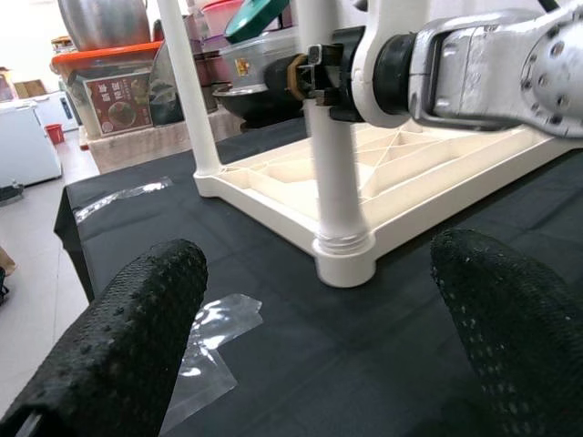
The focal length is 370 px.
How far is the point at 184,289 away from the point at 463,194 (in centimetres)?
35.6

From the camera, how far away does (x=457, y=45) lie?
0.183 m

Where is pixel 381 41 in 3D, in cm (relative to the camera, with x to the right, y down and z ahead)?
(5.2, -10.5, 21.8)

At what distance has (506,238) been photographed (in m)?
0.334

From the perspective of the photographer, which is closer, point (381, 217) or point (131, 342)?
point (131, 342)

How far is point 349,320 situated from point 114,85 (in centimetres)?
123.6

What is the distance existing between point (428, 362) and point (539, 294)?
19.0cm

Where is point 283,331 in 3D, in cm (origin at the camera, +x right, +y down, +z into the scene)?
(-0.7, 8.7, 28.3)

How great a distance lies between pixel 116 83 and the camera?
1.210 meters

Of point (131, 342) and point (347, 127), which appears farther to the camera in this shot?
point (347, 127)

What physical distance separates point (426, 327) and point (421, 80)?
16.6 cm

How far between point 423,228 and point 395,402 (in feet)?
0.592

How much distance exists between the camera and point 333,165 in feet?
0.903

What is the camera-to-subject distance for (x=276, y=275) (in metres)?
0.352

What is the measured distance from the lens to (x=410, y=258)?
0.333m

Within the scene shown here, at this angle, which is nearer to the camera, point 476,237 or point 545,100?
point 476,237

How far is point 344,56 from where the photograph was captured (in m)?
0.230

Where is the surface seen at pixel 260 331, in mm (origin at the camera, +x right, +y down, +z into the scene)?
(-25, 88, 288)

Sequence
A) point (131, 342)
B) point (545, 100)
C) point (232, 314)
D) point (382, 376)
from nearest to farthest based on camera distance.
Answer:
1. point (131, 342)
2. point (545, 100)
3. point (382, 376)
4. point (232, 314)

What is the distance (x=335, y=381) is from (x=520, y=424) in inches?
7.15

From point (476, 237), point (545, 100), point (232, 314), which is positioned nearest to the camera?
point (476, 237)

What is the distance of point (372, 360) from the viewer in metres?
0.245

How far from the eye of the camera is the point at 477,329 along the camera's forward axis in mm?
79
